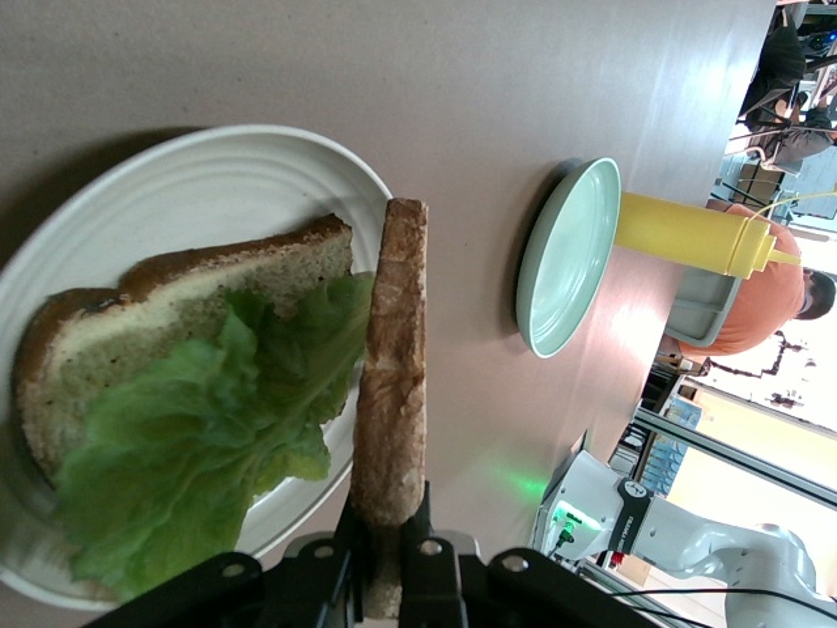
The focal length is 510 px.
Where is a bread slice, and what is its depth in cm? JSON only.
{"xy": [390, 425], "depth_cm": 13.0}
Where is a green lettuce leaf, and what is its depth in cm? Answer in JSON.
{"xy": [219, 421], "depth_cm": 18.4}
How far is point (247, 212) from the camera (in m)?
0.20
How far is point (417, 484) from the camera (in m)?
0.13
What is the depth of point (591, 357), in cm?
80.1
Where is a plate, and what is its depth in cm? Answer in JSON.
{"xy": [570, 241], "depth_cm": 51.0}
